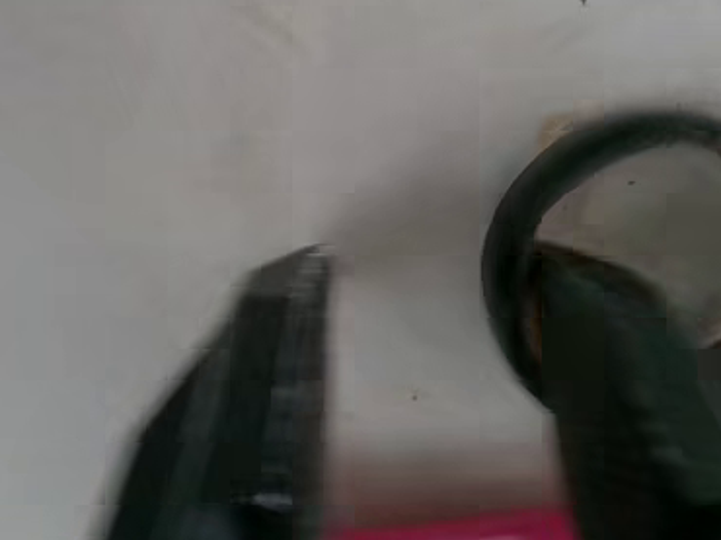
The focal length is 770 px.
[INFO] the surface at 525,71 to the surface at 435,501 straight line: 6.0 cm
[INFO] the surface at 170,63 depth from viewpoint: 9.3 cm
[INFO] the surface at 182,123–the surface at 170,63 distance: 0.8 cm
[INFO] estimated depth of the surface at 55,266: 10.1 cm
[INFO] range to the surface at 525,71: 9.2 cm
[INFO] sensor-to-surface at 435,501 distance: 11.0 cm
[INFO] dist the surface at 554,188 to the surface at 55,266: 6.6 cm
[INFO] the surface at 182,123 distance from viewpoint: 9.6 cm
